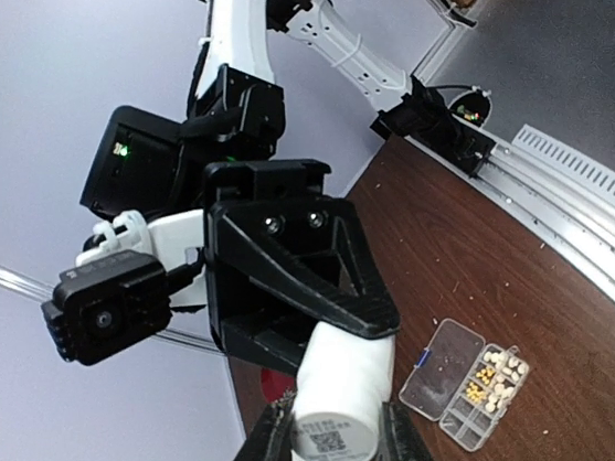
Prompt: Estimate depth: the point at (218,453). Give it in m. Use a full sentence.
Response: As far as I can tell, the point at (218,453) is 0.699 metres from the camera.

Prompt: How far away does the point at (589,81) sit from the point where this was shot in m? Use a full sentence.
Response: From where the picture was taken, the point at (589,81) is about 0.402 metres away.

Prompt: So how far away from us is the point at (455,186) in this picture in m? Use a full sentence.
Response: The depth at the point at (455,186) is 0.555 metres.

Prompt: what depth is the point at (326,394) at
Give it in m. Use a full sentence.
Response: The distance between the camera and the point at (326,394) comes out to 0.090 metres.

